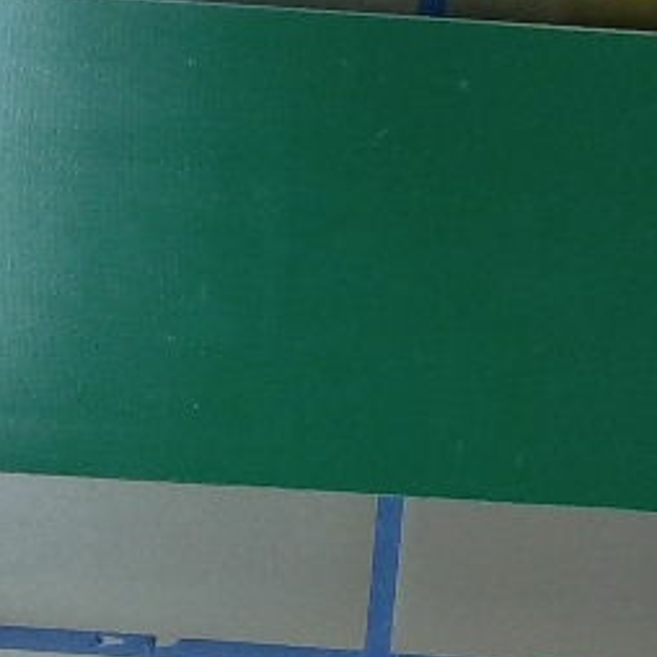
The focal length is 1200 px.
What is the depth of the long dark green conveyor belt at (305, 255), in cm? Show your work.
True size: about 14.6 cm
Edges: (290, 484), (322, 14)
Apparent size = sqrt((322 - 290)^2 + (484 - 14)^2) = 471 px
Distance = focal length * true size / apparent size = 1200 * 14.6 / 471 = 37.2 cm
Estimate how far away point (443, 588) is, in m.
0.471
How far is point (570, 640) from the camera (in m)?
0.475
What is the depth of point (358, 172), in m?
0.369
